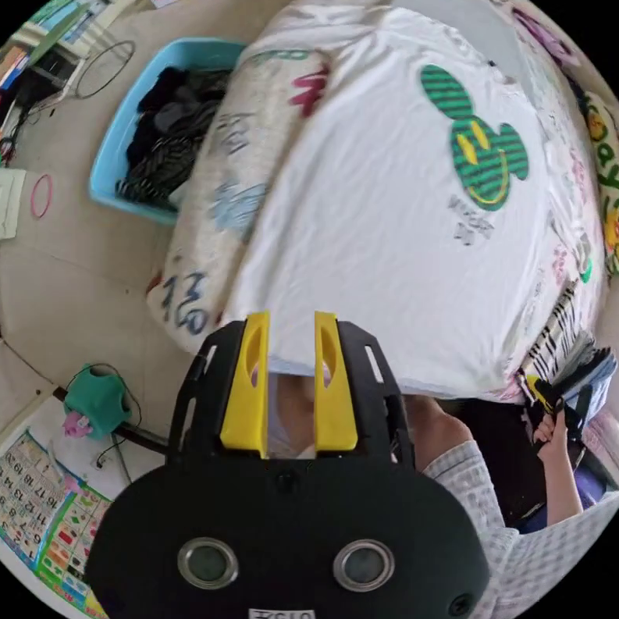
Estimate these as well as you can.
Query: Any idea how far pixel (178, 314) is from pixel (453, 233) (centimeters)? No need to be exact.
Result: approx. 40 cm
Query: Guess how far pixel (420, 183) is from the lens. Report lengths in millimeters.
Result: approx. 244 mm
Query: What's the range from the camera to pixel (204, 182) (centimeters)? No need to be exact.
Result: approx. 23 cm
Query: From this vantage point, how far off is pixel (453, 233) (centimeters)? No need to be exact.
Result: approx. 27 cm
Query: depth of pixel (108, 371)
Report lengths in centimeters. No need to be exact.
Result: approx. 76 cm
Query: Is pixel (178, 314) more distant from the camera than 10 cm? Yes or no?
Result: yes
